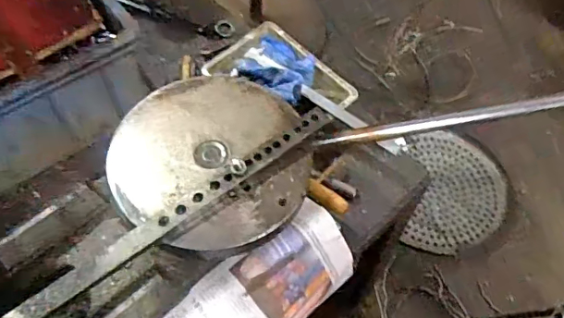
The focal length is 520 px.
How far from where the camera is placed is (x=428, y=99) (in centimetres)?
158.5

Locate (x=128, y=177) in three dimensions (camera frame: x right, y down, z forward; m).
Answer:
(-0.141, 0.017, 0.473)

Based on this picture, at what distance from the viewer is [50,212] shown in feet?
1.583

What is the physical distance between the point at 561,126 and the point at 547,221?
0.274 metres

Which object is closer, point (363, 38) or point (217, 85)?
point (217, 85)

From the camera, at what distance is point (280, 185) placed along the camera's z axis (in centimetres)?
48.4

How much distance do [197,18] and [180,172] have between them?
39.2cm

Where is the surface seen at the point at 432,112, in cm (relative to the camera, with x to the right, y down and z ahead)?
(46.4, -14.4, 160.0)

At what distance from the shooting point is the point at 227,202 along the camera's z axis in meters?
0.470

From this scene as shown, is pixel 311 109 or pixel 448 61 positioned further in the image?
pixel 448 61

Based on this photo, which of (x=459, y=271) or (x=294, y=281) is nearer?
(x=294, y=281)

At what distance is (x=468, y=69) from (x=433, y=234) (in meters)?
0.572

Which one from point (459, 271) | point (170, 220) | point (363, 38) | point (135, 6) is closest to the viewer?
point (170, 220)

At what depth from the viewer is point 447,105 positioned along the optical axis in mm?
1574

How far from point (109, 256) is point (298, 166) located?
187 millimetres

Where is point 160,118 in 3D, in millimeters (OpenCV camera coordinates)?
(-120, -40, 513)

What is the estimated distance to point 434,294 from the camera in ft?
4.304

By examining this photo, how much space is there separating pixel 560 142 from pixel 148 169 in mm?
1324

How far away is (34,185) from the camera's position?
65.8 cm

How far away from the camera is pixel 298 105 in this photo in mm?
626

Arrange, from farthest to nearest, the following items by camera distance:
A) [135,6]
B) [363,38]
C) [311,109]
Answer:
[363,38], [135,6], [311,109]

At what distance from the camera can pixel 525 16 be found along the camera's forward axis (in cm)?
175.3

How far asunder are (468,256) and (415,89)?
52.3 centimetres
